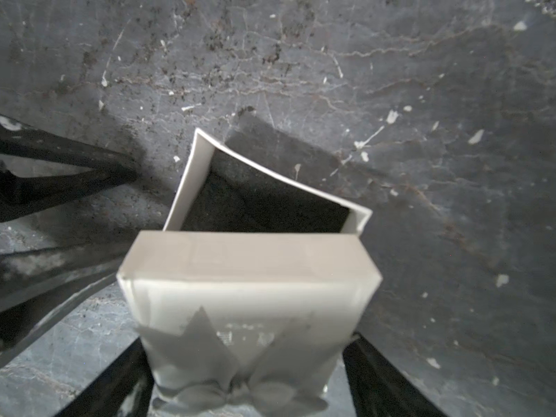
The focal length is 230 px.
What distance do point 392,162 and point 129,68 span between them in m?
0.146

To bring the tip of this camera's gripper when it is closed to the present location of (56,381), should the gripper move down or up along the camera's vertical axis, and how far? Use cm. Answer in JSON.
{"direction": "down", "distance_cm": 5.3}

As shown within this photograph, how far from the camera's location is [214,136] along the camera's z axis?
0.121 m

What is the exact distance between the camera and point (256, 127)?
0.394 ft

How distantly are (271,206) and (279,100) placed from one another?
5.0cm

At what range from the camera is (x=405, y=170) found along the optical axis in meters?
0.117

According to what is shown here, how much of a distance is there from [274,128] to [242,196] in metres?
0.036

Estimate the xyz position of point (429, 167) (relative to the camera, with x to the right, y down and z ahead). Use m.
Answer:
(0.070, -0.018, 0.117)

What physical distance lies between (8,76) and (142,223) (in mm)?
122

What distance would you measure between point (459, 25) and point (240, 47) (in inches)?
3.92

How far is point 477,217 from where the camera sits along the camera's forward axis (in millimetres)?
117

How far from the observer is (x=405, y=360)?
12.2 centimetres

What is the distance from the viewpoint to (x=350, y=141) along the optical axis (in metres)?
0.118

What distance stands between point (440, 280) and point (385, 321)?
31 millimetres

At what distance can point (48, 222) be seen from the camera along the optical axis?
0.426 feet

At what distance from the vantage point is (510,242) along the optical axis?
0.117 meters

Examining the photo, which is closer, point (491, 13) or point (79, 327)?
point (491, 13)

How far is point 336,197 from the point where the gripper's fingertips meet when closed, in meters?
0.070

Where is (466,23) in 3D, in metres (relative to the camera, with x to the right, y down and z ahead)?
(0.082, -0.076, 0.113)

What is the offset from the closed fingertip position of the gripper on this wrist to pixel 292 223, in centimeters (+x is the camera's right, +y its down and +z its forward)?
(1.1, -4.4, 2.7)

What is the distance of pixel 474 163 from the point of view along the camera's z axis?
0.116 meters

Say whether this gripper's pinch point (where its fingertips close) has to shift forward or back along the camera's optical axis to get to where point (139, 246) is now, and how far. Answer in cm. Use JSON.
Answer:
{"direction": "back", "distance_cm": 3.0}

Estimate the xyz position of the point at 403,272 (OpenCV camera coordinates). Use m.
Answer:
(0.060, 0.029, 0.120)
